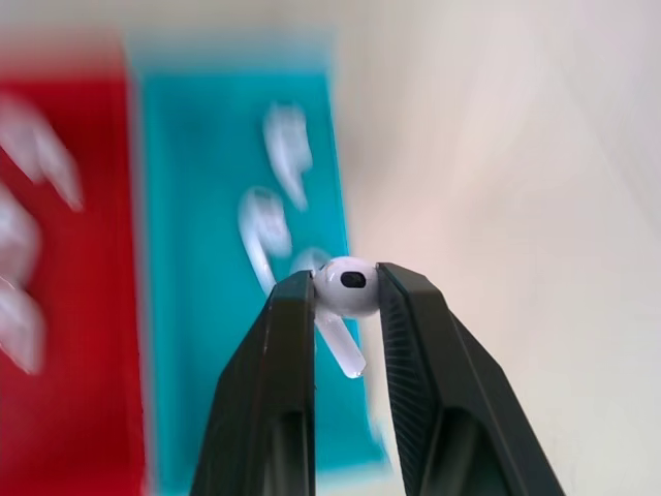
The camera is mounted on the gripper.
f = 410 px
Of point [96, 305] and point [511, 413], the one in front from the camera's view is point [511, 413].
A straight line from point [52, 227] to point [44, 176] would be 2.6cm long.
Point [52, 227] lies at roughly 19.5cm from the camera.
distance from point [96, 305] to point [54, 134] is roughly 8.8cm
Measured from the camera, point [62, 131] is 20.0cm away.
The picture puts point [44, 176] at a depth of 19.7cm.
